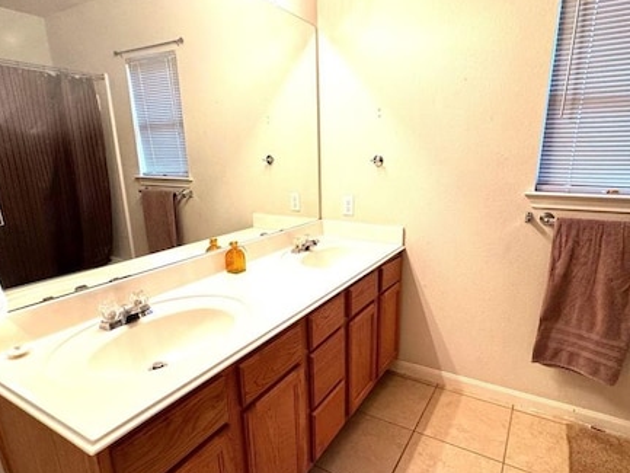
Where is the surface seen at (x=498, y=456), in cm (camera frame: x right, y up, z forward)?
(82, -99, 159)

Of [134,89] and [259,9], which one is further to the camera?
[259,9]

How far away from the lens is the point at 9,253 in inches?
42.5

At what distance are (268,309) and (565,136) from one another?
1.44 meters

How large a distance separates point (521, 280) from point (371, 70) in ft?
4.15

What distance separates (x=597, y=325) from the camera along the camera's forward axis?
60.5 inches

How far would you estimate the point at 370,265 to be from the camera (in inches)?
65.8

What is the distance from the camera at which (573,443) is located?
5.33 feet

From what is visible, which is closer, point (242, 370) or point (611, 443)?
point (242, 370)

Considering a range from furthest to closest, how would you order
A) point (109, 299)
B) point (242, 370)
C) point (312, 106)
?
1. point (312, 106)
2. point (109, 299)
3. point (242, 370)

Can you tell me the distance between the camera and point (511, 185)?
5.53ft

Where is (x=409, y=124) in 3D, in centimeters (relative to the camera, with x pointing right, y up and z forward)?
(47, 55, 188)

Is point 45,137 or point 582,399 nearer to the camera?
point 45,137

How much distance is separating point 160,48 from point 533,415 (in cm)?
233

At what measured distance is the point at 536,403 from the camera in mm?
1825

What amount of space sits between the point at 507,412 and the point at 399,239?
1058 millimetres

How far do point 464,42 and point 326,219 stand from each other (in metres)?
1.12

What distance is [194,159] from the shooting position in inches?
63.0

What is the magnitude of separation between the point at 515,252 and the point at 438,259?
1.22 feet

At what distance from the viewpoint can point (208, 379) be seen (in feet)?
2.93

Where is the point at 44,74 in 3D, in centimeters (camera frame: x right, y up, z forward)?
(-72, 43, 110)

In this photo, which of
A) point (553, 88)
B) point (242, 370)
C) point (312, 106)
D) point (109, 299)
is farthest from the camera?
point (312, 106)

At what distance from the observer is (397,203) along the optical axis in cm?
200
